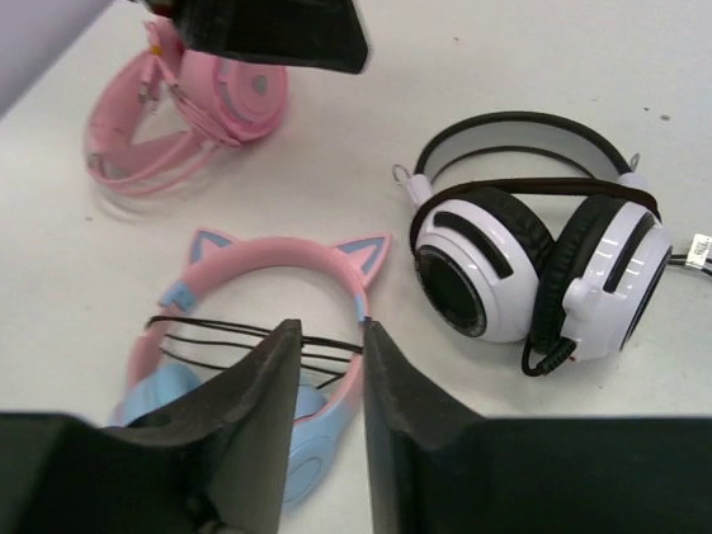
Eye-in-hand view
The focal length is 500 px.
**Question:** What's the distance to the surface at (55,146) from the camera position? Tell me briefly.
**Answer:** The distance from the camera to the surface at (55,146) is 22.3 inches.

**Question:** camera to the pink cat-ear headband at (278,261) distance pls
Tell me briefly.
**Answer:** In this image, the depth of the pink cat-ear headband at (278,261) is roughly 16.1 inches.

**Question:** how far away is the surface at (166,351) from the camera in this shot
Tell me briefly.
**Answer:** The distance from the camera to the surface at (166,351) is 15.6 inches.

